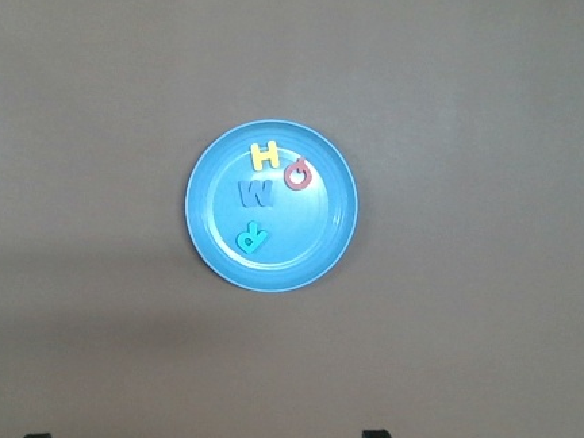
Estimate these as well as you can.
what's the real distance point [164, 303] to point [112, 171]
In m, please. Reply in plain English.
It's about 0.171 m.

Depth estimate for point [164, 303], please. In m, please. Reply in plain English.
Maybe 0.622 m.

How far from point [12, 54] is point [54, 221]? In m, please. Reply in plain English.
It's about 0.200 m.

